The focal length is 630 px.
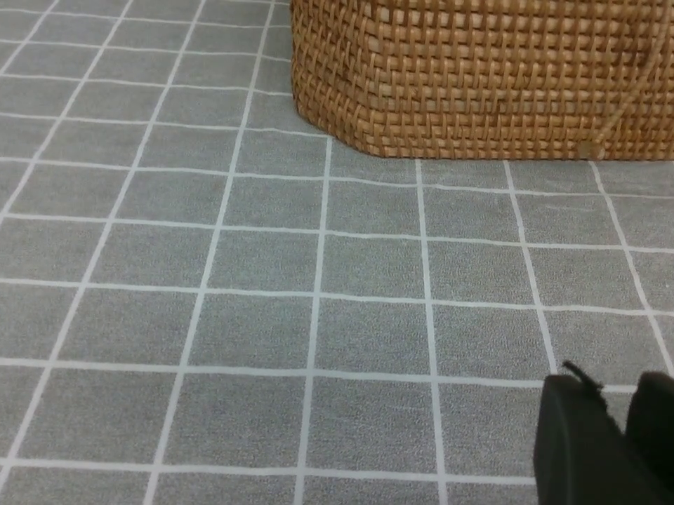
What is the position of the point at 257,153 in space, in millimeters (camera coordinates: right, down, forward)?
(-43, -53, 342)

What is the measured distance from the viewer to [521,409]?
0.235 metres

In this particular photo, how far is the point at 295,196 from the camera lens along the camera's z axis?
1.041 feet

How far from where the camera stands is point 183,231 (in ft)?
0.968

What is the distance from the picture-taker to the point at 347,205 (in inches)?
12.41

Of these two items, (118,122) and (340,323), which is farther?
(118,122)

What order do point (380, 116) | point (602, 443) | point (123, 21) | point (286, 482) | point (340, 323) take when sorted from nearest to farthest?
point (602, 443), point (286, 482), point (340, 323), point (380, 116), point (123, 21)

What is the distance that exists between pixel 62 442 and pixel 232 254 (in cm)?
10.4

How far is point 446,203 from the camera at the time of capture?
1.052ft

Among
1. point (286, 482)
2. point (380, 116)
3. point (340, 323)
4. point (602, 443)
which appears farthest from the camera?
point (380, 116)

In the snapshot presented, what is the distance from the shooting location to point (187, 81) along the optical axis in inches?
15.41

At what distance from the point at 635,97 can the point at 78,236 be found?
0.280 metres

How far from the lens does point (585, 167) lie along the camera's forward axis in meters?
0.352

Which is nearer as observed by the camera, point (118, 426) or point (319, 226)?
point (118, 426)

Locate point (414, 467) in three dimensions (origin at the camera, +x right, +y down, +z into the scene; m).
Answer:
(0.027, 0.074, 0.216)

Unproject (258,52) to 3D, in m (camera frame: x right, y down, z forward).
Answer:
(-0.052, -0.132, 0.423)

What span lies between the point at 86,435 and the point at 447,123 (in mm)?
223

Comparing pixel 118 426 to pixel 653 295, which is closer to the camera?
pixel 118 426

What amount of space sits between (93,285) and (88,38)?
8.86 inches

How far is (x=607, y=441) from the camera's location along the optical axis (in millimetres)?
87

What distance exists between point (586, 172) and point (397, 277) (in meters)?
0.141

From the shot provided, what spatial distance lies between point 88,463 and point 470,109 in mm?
236

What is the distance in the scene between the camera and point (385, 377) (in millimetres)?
242
